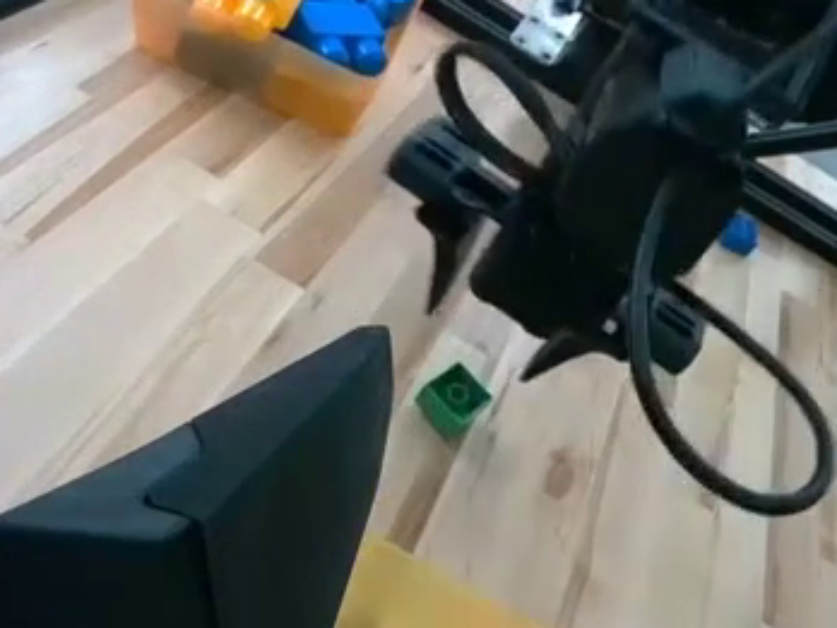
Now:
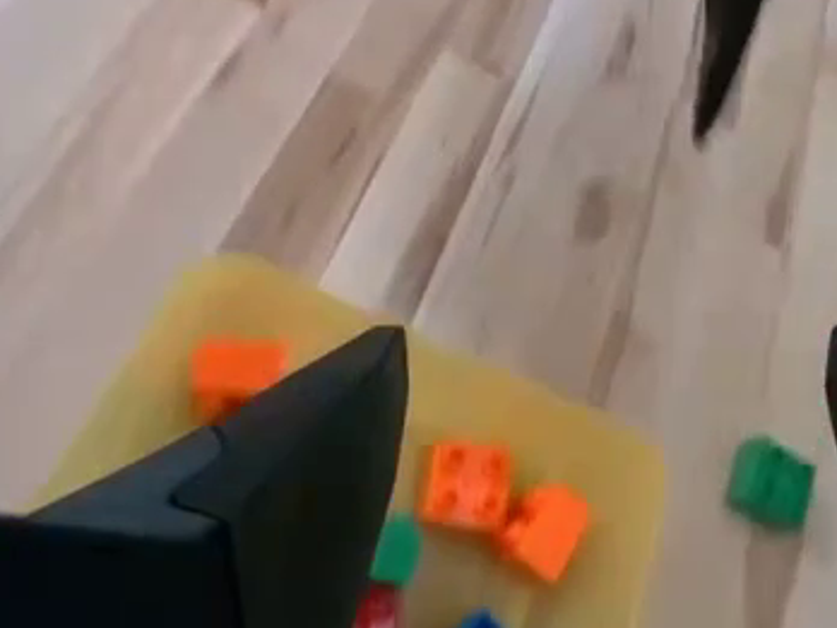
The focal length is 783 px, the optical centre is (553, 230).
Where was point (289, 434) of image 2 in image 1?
on the gripper
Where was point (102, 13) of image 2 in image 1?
[182, 287]
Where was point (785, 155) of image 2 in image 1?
[714, 430]
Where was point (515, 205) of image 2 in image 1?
[496, 464]
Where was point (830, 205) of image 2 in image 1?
[753, 475]
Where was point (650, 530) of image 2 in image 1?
out of view
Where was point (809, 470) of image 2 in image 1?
out of view
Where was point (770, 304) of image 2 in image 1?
[705, 561]
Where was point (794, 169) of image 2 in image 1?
[723, 443]
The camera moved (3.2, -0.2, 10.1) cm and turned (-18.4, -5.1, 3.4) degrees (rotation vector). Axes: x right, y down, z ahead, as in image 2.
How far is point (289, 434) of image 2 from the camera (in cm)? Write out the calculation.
Same point in image 1: it moves with the camera, so can't triangulate
Depth ≈ 7.2 cm
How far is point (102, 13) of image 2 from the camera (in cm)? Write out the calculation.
Same point in image 1: (182, 287)
Lens distortion: small
With the camera's turn undone = (182, 287) rotated by (18.4, 5.1, -3.4) degrees = (253, 54)
Parallax in x = 253 - 102 = 151 px
Pixels from centre = 253 - 553 = -300 px
Depth = (focal length * move right - pixels from centre * move ahead) / parallax = (783 * 3.2 - (-300) * 10.1) / 151 = (2505.6 - (-3030)) / 151 = 5535.6 / 151 = 36.7 cm
